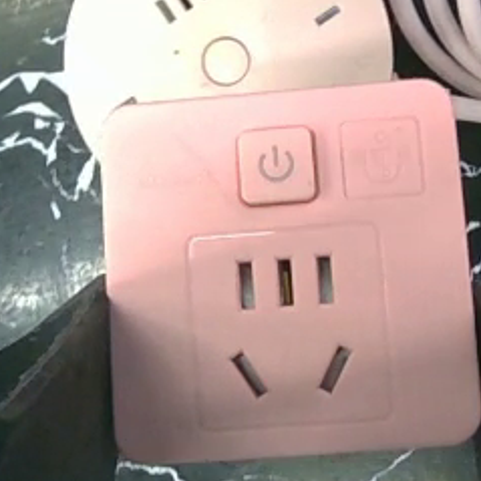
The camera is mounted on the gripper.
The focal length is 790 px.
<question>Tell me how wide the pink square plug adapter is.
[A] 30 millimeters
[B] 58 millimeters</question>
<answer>[B] 58 millimeters</answer>
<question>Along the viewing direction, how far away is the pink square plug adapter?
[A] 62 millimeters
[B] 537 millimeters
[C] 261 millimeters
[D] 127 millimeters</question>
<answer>[D] 127 millimeters</answer>
